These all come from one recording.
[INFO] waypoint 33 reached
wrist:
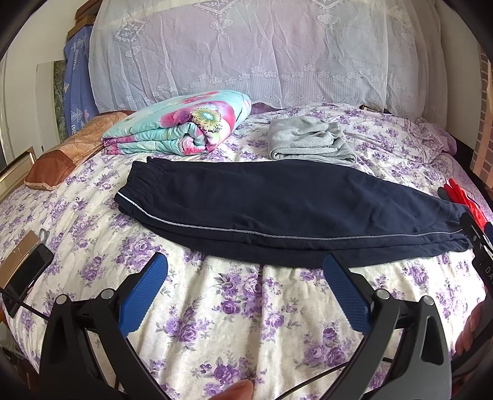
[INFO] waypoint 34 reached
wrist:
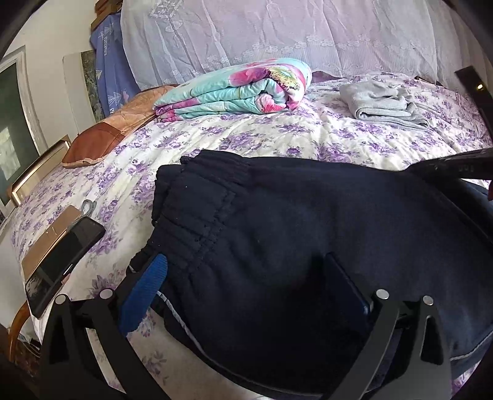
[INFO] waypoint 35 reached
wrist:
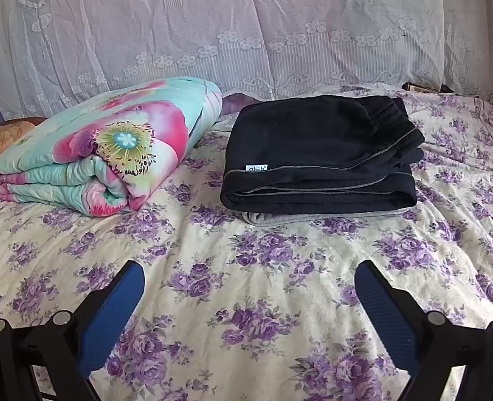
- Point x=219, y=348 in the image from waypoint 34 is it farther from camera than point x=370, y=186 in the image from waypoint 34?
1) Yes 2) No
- 2
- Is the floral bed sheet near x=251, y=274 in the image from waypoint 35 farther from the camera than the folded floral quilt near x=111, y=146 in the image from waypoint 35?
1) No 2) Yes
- 1
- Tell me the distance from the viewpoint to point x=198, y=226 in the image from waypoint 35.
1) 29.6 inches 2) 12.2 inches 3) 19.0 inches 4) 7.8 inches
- 2
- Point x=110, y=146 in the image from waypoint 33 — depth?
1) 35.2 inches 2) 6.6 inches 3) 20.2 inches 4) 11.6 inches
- 3
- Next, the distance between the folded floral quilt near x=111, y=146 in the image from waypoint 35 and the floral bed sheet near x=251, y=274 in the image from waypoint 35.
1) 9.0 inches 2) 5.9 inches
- 1
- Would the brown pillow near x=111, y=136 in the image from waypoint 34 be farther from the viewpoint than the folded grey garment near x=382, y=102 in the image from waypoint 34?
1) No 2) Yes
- 2
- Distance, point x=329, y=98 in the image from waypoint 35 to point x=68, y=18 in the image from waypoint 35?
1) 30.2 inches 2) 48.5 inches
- 1
